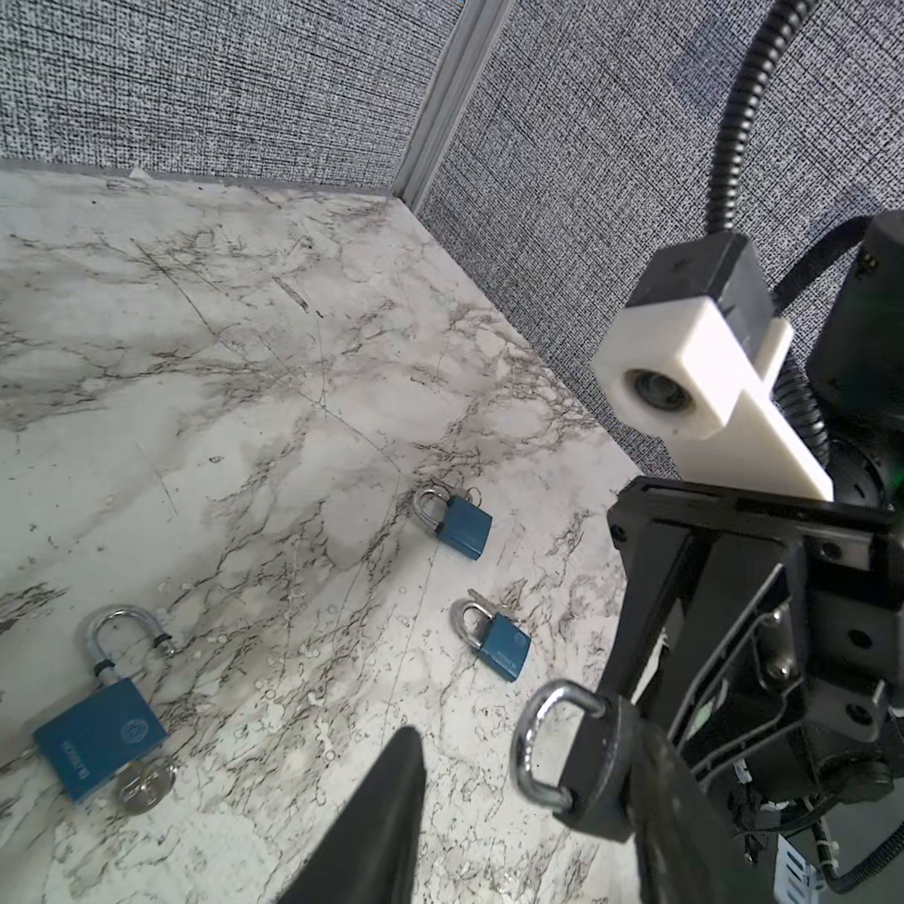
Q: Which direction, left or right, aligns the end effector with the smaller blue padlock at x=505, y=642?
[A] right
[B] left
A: [B] left
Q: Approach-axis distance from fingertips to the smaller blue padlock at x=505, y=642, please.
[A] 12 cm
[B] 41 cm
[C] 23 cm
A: [C] 23 cm
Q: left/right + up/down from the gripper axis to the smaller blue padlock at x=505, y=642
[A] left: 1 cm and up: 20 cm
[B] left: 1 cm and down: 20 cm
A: [B] left: 1 cm and down: 20 cm
